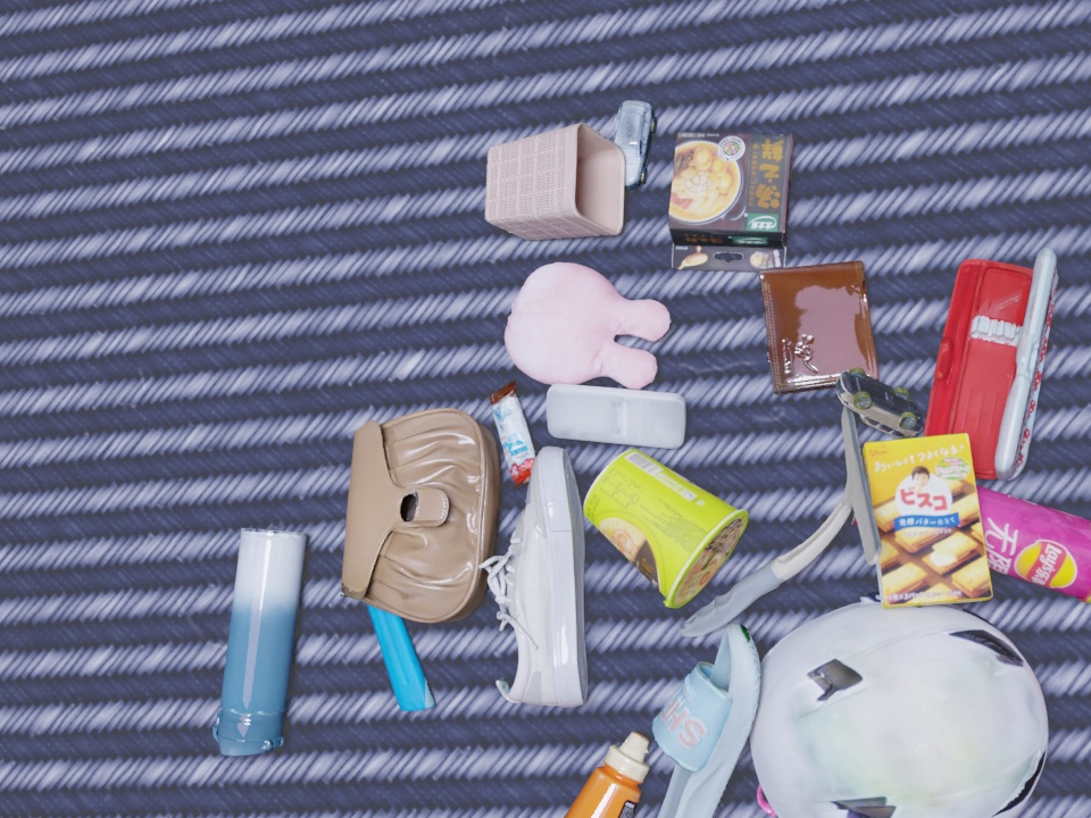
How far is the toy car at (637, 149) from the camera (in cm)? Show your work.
Edges: (638, 100), (629, 189)
True size across the line of sight ≈ 8.9 cm
Size in pixels = √((638 - 629)² + (189 - 100)²) = 89 px
Focal length ≈ 1040 px
Distance from the camera = focal length × true size / size in pixels = 1040 × 8.9 / 89 = 104.0 cm
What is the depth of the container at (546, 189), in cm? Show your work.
Edges: (486, 182), (625, 182)
True size across the line of sight ≈ 13.5 cm
Size in pixels = 625 - 486 = 139 px
Distance from the camera = focal length × true size / size in pixels = 1040 × 13.5 / 139 = 101.0 cm
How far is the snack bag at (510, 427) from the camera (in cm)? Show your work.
Edges: (500, 388), (526, 480)
True size across the line of sight ≈ 9.4 cm
Size in pixels = √((526 - 500)² + (480 - 388)²) = 96 px
Distance from the camera = focal length × true size / size in pixels = 1040 × 9.4 / 96 = 101.8 cm
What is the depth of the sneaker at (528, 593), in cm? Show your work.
Edges: (543, 448), (548, 705)
True size across the line of sight ≈ 24.1 cm
Size in pixels = √((548 - 543)² + (705 - 448)²) = 257 px
Distance from the camera = focal length × true size / size in pixels = 1040 × 24.1 / 257 = 97.5 cm
